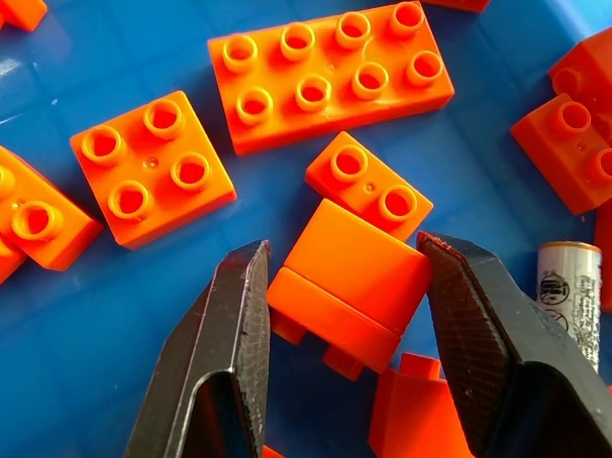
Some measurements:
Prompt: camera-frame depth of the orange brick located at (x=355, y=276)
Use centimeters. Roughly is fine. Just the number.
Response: 9

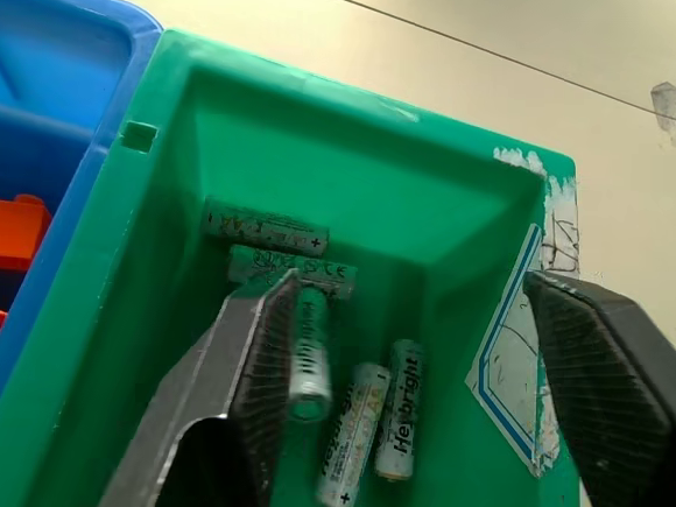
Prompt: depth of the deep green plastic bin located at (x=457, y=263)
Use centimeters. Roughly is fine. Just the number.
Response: 18

